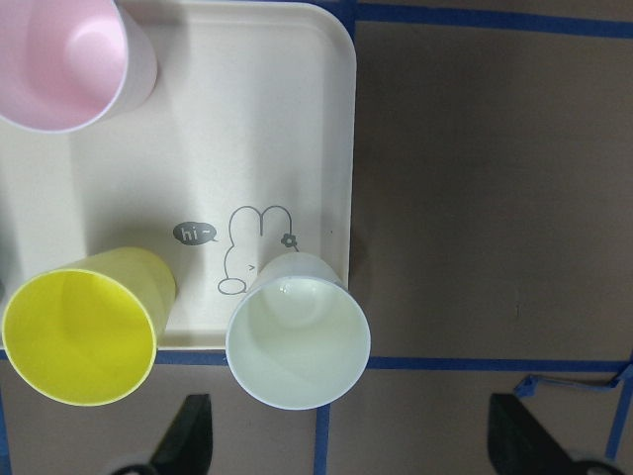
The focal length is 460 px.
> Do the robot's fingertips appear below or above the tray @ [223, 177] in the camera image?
below
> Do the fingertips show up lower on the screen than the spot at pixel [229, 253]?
yes
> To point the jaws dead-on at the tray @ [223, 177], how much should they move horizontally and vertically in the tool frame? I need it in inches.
left by 2.9 and up by 3.2
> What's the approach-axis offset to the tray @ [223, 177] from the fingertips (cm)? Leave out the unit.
14.3
